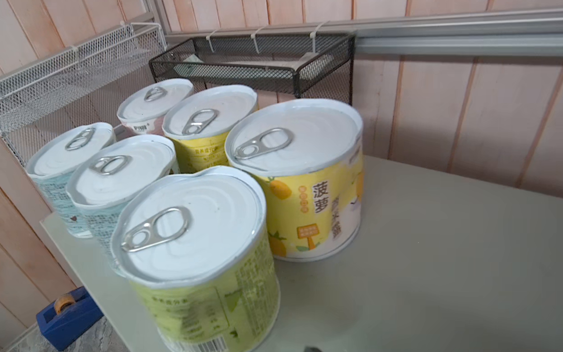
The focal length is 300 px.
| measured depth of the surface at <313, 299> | 16.8 centimetres |
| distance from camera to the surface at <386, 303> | 16.4 centimetres |
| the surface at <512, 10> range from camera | 35.6 centimetres |
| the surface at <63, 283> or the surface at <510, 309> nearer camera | the surface at <510, 309> |
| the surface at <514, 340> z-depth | 14.9 centimetres |
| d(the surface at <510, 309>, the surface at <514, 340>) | 1.4 centimetres |
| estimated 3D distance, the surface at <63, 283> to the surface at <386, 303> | 76.9 centimetres |
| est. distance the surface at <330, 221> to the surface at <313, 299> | 4.0 centimetres |
